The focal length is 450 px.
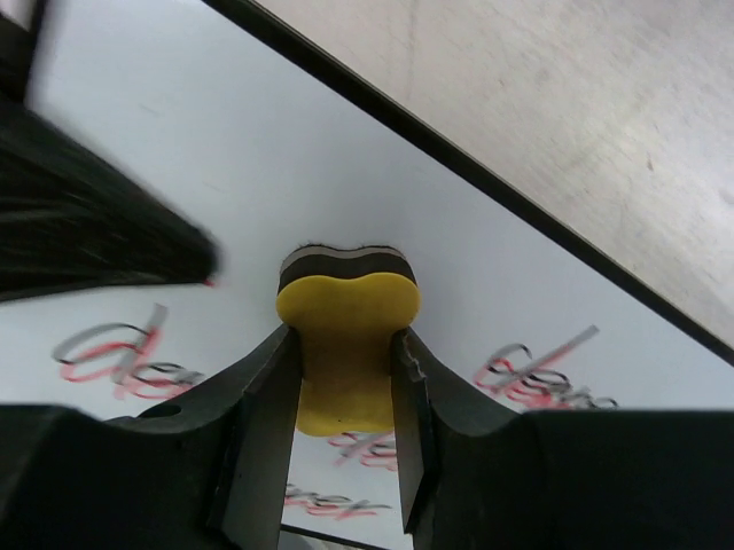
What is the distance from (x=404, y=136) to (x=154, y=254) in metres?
0.075

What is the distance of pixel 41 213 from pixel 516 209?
13.0 cm

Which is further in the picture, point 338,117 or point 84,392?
point 84,392

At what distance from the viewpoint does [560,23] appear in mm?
210

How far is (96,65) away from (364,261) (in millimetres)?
78

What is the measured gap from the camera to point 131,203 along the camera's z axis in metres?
0.113

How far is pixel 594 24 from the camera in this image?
205 millimetres

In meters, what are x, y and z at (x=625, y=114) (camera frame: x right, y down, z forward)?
(0.121, -0.079, 0.208)

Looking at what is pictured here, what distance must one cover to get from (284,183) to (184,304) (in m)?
0.052

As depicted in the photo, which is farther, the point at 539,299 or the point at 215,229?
the point at 539,299

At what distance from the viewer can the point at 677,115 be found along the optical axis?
0.201m

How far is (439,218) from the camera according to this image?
13.4 cm

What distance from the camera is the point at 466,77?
0.757 ft

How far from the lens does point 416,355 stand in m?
0.114

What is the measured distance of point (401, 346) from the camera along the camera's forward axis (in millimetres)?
123

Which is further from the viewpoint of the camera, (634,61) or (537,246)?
(634,61)

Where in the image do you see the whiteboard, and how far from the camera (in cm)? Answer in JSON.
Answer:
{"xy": [287, 172], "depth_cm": 11.9}

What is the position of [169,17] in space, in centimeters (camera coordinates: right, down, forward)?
(-4.3, -5.7, 9.6)

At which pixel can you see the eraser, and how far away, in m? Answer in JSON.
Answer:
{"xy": [348, 300], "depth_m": 0.125}
